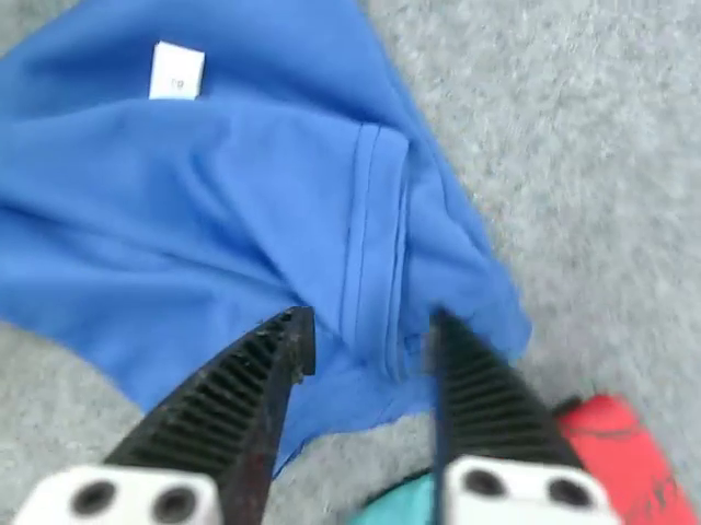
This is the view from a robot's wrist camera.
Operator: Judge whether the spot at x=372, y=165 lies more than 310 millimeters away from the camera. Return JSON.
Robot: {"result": false}
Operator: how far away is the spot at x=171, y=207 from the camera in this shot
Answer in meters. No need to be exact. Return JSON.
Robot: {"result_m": 0.17}
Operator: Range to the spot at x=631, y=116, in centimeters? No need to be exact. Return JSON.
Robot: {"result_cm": 19}
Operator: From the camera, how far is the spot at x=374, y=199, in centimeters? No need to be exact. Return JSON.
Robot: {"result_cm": 17}
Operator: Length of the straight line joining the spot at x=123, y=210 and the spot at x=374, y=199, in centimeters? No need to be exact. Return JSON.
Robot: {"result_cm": 9}
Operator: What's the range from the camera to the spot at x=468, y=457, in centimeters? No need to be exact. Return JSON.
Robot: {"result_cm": 8}
